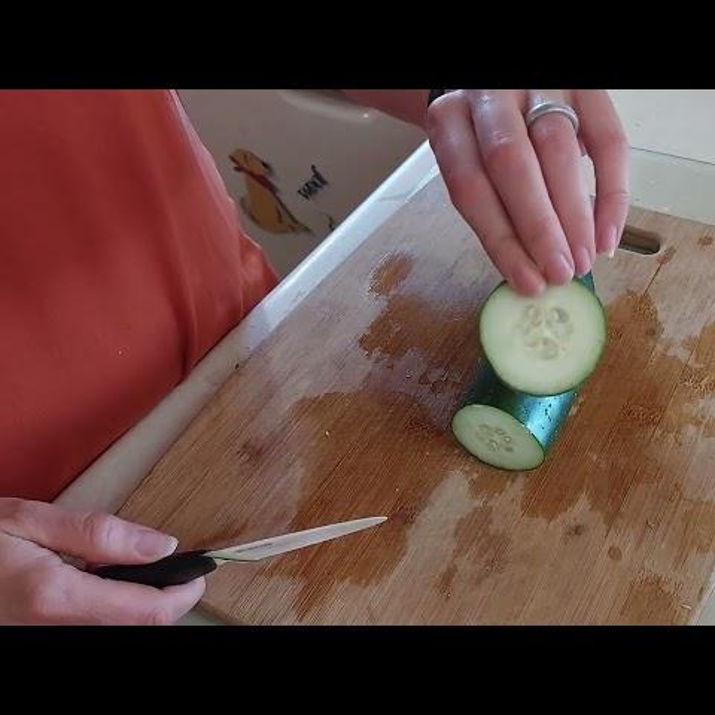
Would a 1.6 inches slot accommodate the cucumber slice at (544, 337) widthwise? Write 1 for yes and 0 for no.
0

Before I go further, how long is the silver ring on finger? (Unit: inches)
0.8 inches.

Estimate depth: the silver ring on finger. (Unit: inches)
22.0 inches from the camera.

